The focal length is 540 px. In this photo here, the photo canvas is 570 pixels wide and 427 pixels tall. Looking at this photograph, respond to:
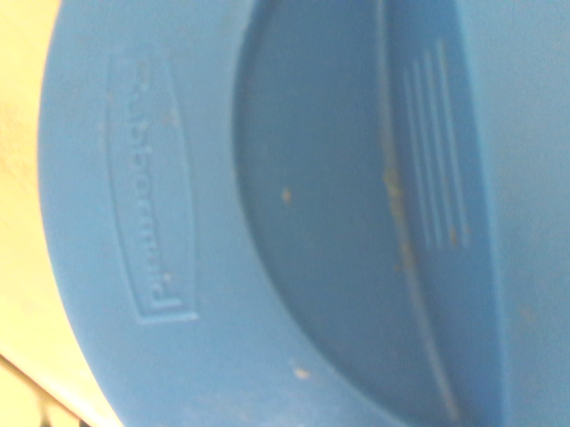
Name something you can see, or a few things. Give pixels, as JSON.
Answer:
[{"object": "blue lid", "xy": [266, 213]}]

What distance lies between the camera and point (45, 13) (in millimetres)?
299
